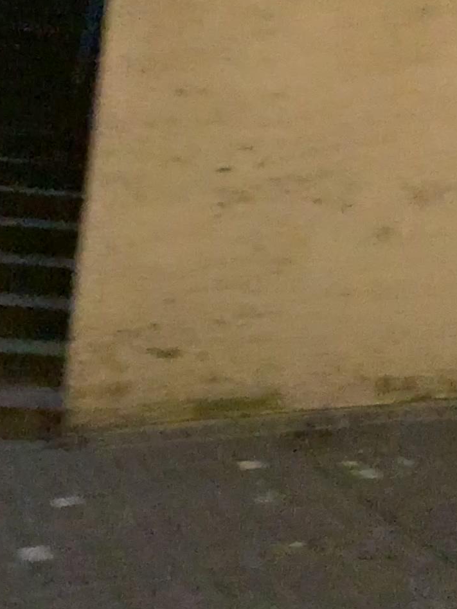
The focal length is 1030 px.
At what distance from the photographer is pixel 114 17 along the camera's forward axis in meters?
4.40

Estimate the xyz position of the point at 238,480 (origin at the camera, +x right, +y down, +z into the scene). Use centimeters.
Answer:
(4, 69, 413)

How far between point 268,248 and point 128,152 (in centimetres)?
79

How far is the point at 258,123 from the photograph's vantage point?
15.3 ft

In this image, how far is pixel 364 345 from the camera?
16.2ft

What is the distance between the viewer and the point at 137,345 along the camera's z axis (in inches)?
181

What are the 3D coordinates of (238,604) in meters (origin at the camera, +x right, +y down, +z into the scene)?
(0.03, 0.89, 3.12)

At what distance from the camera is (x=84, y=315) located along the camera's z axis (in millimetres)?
4512

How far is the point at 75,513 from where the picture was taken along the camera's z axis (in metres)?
3.66

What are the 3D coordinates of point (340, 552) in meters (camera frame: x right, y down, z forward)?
(0.37, 0.83, 3.53)

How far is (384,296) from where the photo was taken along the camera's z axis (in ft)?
16.2

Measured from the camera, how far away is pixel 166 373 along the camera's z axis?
4.63m

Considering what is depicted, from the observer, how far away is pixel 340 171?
480 cm
